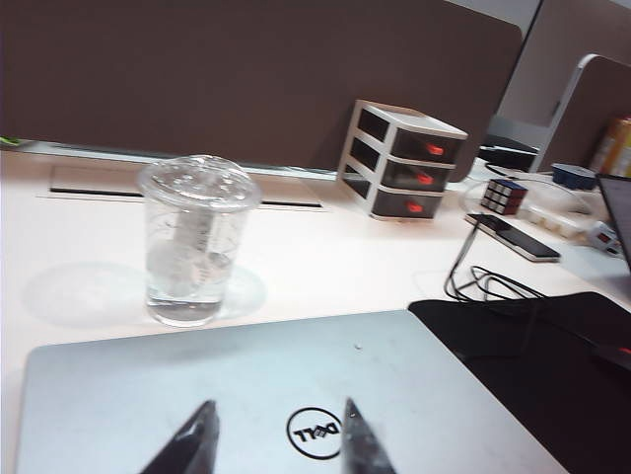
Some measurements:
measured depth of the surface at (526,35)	48in.
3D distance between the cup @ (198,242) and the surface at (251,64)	17in.
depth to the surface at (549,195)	36in.
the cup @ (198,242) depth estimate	13in.
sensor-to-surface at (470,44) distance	32in.
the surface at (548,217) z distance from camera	35in.
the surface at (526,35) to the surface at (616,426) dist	45in.
